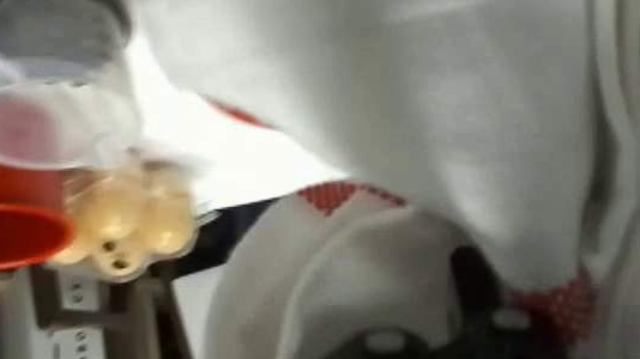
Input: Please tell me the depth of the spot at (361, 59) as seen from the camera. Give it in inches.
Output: 5.6 inches.
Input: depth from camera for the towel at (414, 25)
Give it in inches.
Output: 5.5 inches.
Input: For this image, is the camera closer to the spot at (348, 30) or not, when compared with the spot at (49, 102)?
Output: Yes.
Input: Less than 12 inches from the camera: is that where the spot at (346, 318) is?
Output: Yes.
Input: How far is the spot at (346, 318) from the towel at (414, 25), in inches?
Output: 2.0 inches.
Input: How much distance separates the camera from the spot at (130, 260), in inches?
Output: 26.2 inches.
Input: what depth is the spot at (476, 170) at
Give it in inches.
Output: 5.5 inches.
